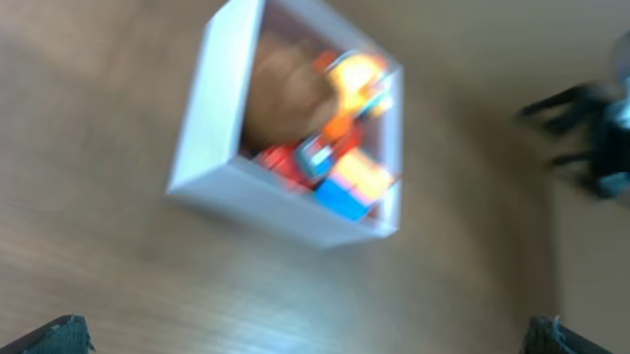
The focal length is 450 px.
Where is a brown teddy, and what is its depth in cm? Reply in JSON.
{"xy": [293, 99], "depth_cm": 37.8}
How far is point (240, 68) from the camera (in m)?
0.351
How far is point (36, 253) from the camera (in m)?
0.299
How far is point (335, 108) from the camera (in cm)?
38.9
